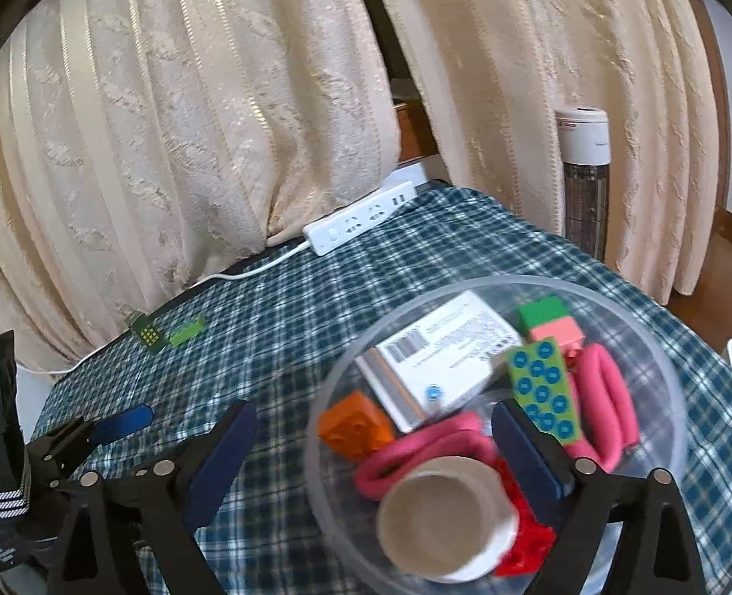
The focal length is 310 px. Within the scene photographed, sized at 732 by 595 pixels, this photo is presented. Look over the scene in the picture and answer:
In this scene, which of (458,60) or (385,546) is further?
(458,60)

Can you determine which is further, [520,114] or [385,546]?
[520,114]

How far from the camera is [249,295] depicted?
1.408 ft

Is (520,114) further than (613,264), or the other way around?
(613,264)

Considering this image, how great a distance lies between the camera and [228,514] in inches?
6.56

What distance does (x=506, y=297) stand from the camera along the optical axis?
211 mm

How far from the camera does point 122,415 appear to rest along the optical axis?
0.160 metres

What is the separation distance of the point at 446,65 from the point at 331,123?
10.43 inches

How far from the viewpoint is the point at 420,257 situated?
0.348 metres

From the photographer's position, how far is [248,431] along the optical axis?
10.0cm

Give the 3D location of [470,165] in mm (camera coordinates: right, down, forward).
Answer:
(191, -248, 512)

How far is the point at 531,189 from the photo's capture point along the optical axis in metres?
0.448

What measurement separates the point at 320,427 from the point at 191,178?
39.5 cm

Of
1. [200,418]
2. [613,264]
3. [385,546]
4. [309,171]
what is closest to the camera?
[385,546]

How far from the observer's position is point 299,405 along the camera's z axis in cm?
23.3

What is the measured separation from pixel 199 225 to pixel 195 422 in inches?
12.51

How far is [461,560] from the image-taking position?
82 millimetres

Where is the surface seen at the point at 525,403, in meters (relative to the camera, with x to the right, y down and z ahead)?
(0.084, 0.055, 0.140)

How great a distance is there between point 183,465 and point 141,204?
0.548 m

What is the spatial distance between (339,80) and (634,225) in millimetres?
785

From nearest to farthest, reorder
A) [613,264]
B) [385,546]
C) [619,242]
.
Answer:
1. [385,546]
2. [619,242]
3. [613,264]

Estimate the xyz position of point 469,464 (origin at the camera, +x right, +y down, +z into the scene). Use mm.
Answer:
(47, 76, 120)

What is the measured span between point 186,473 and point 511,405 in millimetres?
106
